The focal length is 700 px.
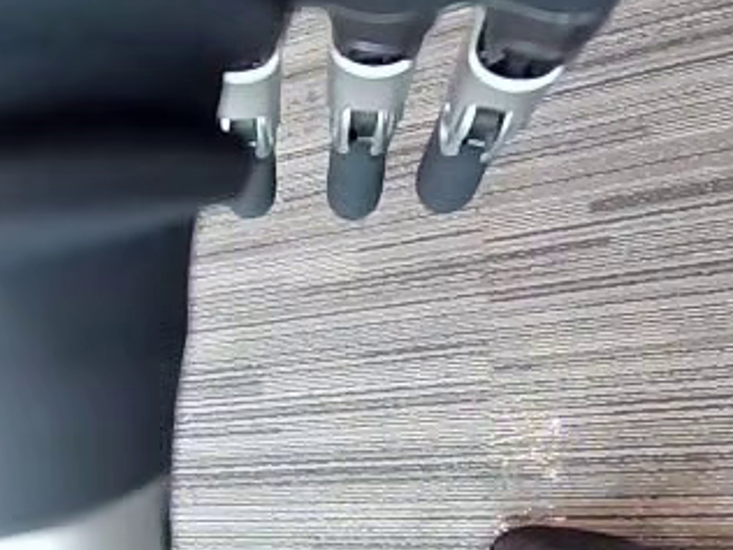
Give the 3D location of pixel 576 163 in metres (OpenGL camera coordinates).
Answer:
(0.175, 0.092, -0.654)

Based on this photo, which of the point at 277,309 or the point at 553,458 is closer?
the point at 553,458

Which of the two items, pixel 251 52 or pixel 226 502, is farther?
pixel 226 502

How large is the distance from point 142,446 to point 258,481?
60.9 centimetres

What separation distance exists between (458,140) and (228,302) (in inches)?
22.72

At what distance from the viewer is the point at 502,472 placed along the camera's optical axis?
23.24 inches

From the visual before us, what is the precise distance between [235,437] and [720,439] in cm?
40.5

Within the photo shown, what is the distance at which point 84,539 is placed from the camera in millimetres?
65

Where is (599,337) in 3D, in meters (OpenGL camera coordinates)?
(0.185, -0.053, -0.603)

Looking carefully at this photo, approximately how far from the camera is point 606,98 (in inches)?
26.23

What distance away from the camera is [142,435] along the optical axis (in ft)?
0.227

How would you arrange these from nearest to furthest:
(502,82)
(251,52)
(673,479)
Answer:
(251,52), (502,82), (673,479)

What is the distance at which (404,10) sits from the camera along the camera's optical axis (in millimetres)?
91

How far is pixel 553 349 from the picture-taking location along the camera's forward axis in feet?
2.000

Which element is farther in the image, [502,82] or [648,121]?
[648,121]

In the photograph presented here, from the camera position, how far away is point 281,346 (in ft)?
2.236

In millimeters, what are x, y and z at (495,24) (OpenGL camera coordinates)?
(19, 39, -122)

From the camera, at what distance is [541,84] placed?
140 mm

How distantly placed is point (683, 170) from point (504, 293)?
16.5 cm

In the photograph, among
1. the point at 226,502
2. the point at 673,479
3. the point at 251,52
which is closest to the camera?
the point at 251,52

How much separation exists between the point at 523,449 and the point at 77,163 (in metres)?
0.579

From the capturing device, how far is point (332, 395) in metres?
0.650

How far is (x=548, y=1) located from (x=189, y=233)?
0.172 feet
